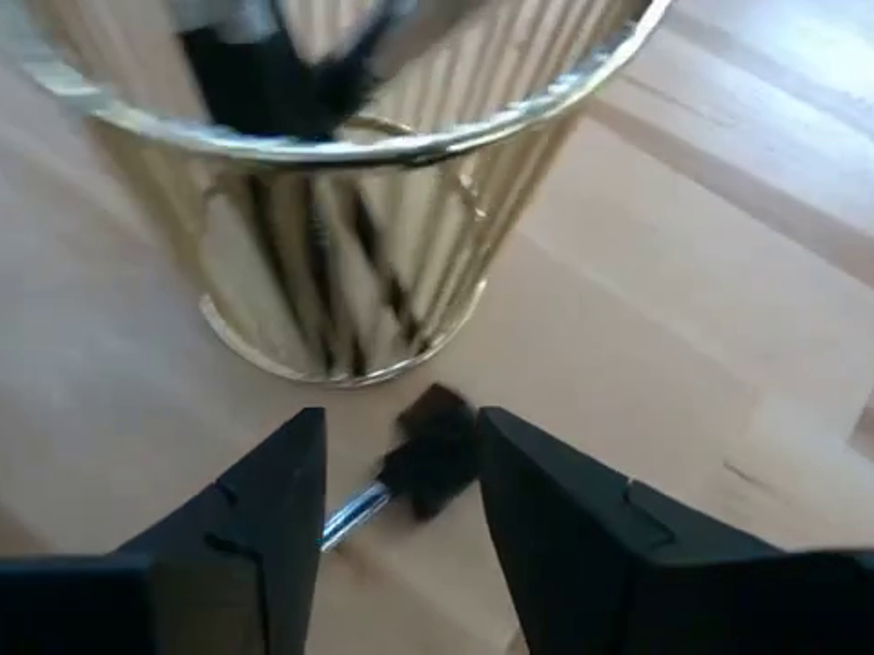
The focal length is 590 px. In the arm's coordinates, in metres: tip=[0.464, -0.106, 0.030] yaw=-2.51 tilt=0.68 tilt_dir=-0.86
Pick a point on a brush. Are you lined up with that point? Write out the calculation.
Brush: at (426, 473)
Spot straight below the gripper: (411, 448)
Offset right in the image ≈ 0.003 m
Offset up in the image ≈ -0.006 m
Image right, in the arm's axes = (cos(yaw), sin(yaw)) = (cos(-2.51), sin(-2.51)) = (-0.807, -0.590)
Image up, in the arm's axes = (-sin(yaw), cos(yaw)) = (0.590, -0.807)
Move = offset right * image right + offset up * image up = 0.003 * (-0.807, -0.590) + (-0.006) * (0.590, -0.807) = (-0.006, 0.003) m
Goal = tip + move = (0.464, -0.106) + (-0.006, 0.003) = (0.458, -0.103) m
Distance to move = sqrt((-0.006)^2 + 0.003^2) = 0.007 m
Lined up (within 0.02 m)? 0.007 < 0.02, so yes
